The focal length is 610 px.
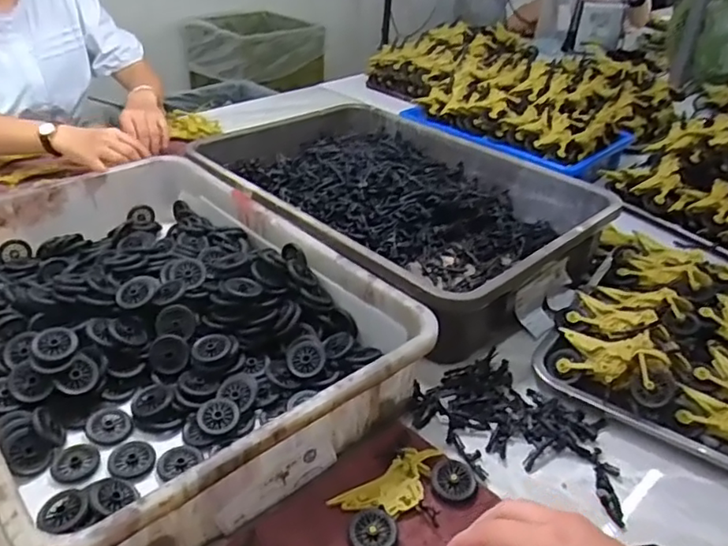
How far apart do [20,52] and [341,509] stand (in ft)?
3.418

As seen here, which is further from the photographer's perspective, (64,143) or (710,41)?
(710,41)

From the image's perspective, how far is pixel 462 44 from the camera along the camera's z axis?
4.480ft

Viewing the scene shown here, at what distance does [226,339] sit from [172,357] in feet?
0.175

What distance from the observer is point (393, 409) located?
559 mm

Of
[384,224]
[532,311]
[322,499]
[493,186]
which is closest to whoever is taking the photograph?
[322,499]

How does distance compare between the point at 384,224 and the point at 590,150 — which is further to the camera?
the point at 590,150

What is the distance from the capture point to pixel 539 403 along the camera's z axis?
0.590 m

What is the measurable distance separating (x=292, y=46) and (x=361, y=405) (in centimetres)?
214.1

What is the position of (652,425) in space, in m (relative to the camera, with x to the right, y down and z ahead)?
(0.268, 0.142, 0.562)

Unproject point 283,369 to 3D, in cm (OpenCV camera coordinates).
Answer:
(-7.8, 9.4, 59.0)

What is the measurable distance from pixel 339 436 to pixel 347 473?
0.102 feet

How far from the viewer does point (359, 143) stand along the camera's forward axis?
958mm

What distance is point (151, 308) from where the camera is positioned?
59.8cm

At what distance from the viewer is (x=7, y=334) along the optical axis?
1.836 ft

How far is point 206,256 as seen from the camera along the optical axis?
26.02 inches

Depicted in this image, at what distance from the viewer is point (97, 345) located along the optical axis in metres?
0.574

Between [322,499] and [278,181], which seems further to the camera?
[278,181]

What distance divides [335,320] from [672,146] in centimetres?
61.7

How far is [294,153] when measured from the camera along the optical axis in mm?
968

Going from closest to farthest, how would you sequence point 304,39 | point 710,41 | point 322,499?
point 322,499, point 710,41, point 304,39

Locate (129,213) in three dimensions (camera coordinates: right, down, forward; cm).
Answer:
(-32.1, -8.2, 83.0)

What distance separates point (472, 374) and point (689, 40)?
47.62 inches
